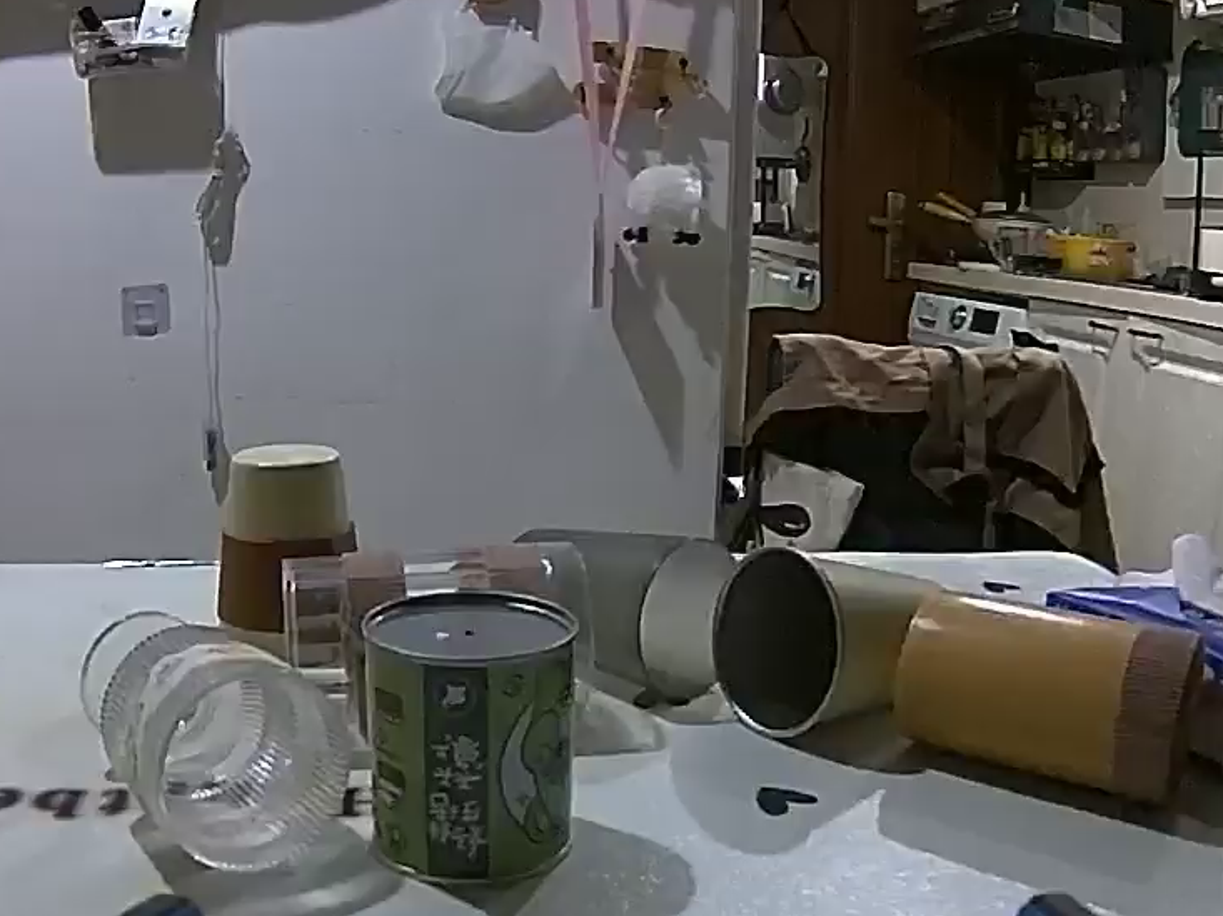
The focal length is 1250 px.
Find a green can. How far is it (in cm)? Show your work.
Location: (468, 678)
Edges: (371, 738), (571, 738)
Apparent size = 571 - 371 = 200 px
Physical size ≈ 6.7 cm
Distance = focal length × physical size / apparent size = 1250 × 6.7 / 200 = 41.9 cm
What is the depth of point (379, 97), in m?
1.264
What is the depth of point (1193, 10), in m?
2.039
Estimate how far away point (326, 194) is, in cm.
128.8
